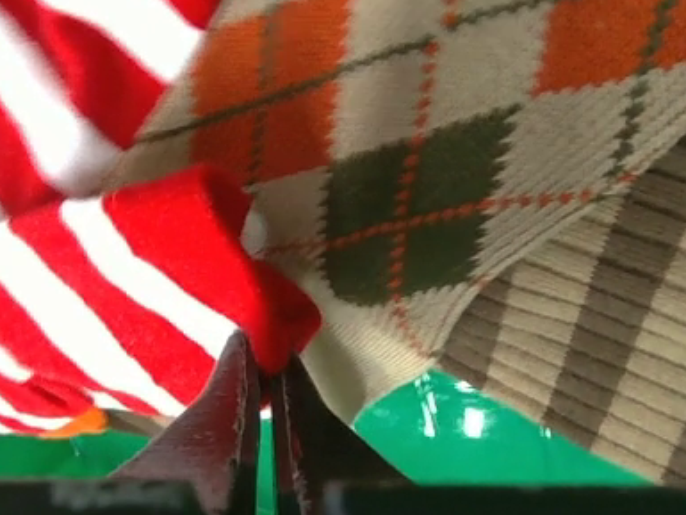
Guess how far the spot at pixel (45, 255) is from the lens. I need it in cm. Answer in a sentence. It's 14.0 cm away.
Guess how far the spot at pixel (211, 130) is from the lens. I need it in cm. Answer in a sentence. It's 13.9 cm away.
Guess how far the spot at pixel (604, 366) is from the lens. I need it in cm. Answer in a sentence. It's 13.8 cm away.
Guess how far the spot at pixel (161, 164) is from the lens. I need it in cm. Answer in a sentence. It's 14.3 cm away.
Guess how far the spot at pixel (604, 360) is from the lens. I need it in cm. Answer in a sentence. It's 13.8 cm away.
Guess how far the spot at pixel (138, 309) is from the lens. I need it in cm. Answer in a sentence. It's 14.0 cm away.
